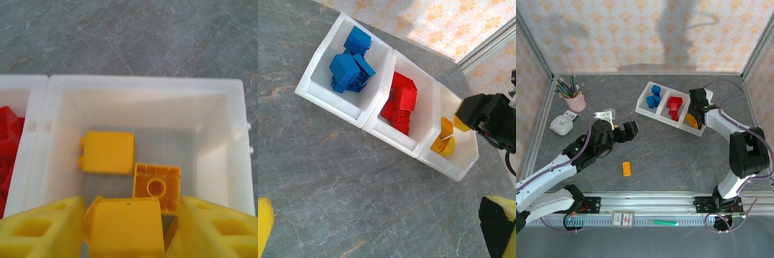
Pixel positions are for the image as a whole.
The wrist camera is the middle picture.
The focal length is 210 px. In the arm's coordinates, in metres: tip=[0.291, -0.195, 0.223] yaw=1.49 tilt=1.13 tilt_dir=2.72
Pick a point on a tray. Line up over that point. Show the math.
Tray: at (336, 102)
Spot straight below the gripper: (271, 242)
Error right in the picture ≈ 0.042 m
Error up in the picture ≈ 0.196 m
Picture right, in the arm's axes = (cos(yaw), sin(yaw)) = (cos(1.49), sin(1.49)) = (0.081, 0.997)
Picture up, in the arm's axes = (-sin(yaw), cos(yaw)) = (-0.997, 0.081)
Move = error right × picture right + error up × picture up = 0.042 × (0.081, 0.997) + 0.196 × (-0.997, 0.081) = (-0.192, 0.058) m
Goal = tip + move = (0.291, -0.195) + (-0.192, 0.058) = (0.099, -0.137) m
Distance to move = √((-0.192)² + 0.058²) = 0.201 m
Lined up already (within 0.02 m)? 0.201 ≥ 0.02, so no
